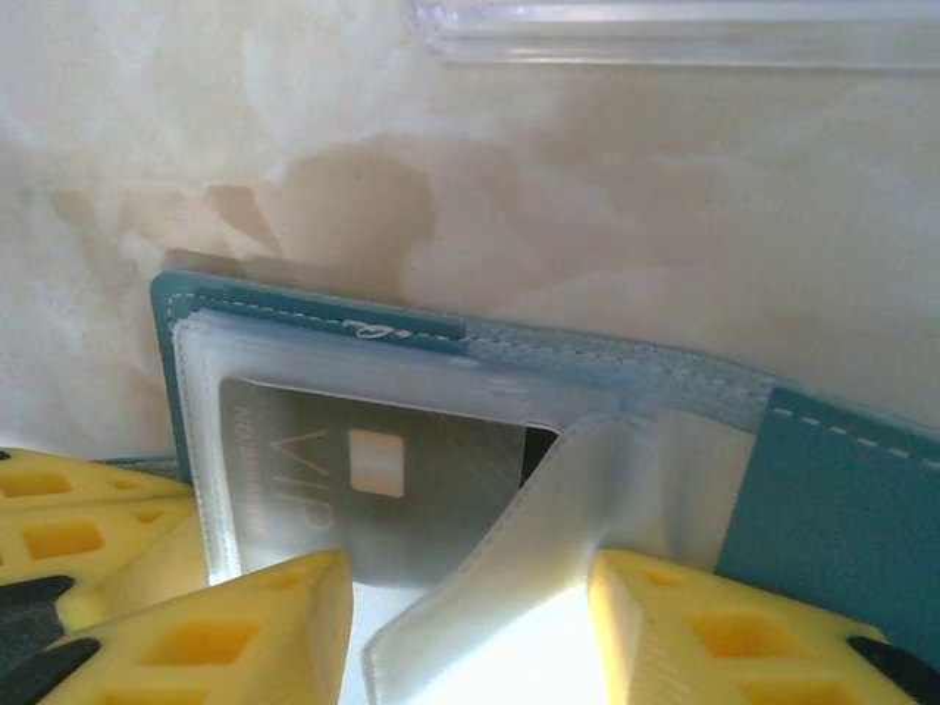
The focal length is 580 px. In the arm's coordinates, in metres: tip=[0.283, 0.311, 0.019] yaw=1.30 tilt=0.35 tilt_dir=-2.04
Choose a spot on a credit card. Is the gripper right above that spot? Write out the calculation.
Credit card: pixel (375, 470)
Where the gripper would land: (474, 577)
Error right in the image ≈ -0.015 m
Error up in the image ≈ 0.018 m
Image right, in the arm's axes = (cos(yaw), sin(yaw)) = (cos(1.30), sin(1.30)) = (0.267, 0.964)
Image up, in the arm's axes = (-sin(yaw), cos(yaw)) = (-0.964, 0.267)
Move = error right · image right + error up · image up = -0.015 · (0.267, 0.964) + 0.018 · (-0.964, 0.267) = (-0.021, -0.010) m
Goal = tip + move = (0.283, 0.311) + (-0.021, -0.010) = (0.262, 0.301) m
Distance to move = √((-0.021)² + (-0.010)²) = 0.023 m
Lined up (within 0.02 m)? 0.023 ≥ 0.02, so no
